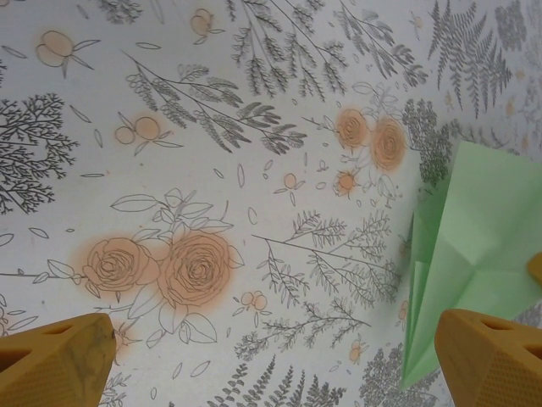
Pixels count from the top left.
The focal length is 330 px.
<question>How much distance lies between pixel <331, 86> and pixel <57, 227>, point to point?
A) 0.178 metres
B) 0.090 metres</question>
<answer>A</answer>
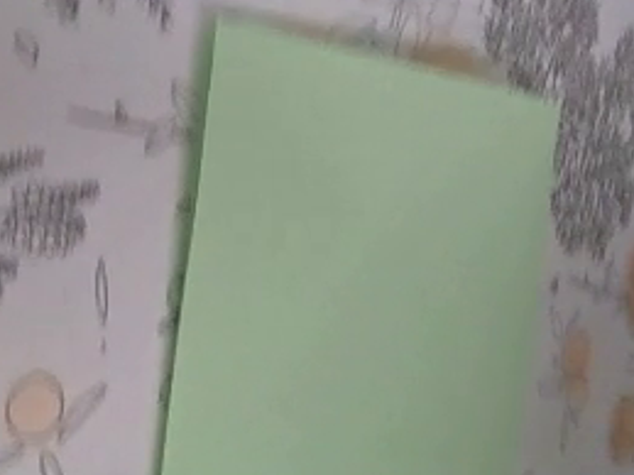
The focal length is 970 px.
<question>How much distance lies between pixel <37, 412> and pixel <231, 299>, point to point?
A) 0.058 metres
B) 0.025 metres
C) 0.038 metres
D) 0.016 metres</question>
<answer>C</answer>
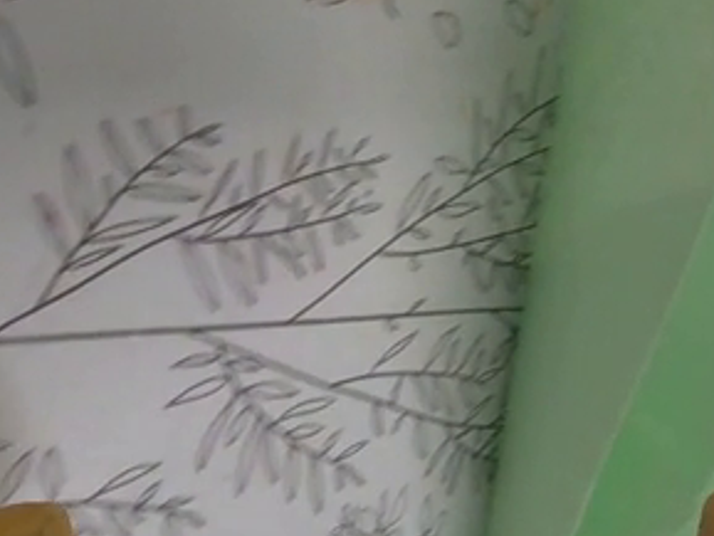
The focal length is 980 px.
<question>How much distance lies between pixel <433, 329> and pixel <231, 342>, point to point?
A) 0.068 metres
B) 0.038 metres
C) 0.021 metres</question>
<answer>B</answer>
